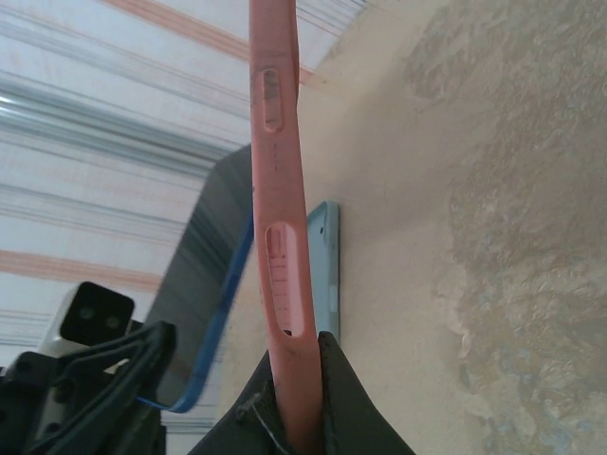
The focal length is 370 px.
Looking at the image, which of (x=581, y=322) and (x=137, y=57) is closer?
(x=581, y=322)

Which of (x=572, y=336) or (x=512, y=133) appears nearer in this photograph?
(x=572, y=336)

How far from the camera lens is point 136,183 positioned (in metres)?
0.684

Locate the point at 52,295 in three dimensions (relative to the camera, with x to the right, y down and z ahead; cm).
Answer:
(-39.4, 11.1, 58.7)

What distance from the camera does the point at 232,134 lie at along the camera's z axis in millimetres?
684

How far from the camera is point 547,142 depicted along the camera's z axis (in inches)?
6.97

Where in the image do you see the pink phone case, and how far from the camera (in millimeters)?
[277,190], 75 millimeters

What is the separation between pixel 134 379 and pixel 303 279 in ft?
0.465

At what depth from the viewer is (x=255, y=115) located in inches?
3.19

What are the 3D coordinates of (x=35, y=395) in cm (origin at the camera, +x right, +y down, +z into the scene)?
(-13.5, 8.7, 18.9)

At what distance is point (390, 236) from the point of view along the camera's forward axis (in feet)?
0.898

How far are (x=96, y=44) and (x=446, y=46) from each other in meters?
0.465

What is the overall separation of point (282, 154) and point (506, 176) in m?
0.161

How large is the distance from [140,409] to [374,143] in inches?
10.10

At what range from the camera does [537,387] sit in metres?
0.157

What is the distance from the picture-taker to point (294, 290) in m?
0.071

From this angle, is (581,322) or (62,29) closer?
(581,322)

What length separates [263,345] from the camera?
458 mm
